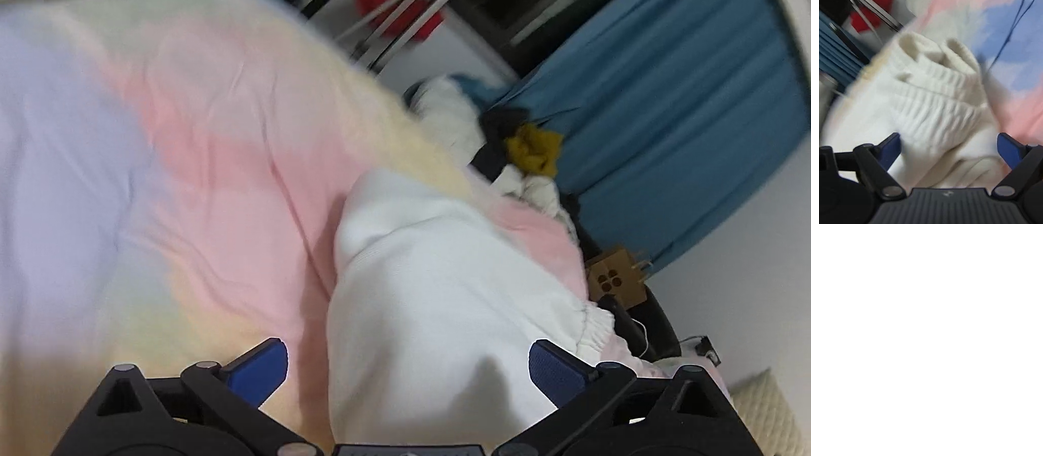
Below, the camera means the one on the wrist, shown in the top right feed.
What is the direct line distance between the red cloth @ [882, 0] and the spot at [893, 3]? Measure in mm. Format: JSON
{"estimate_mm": 132}
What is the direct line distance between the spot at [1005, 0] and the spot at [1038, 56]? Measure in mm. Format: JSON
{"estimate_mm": 146}
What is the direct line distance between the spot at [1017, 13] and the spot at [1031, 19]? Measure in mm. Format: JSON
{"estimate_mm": 28}
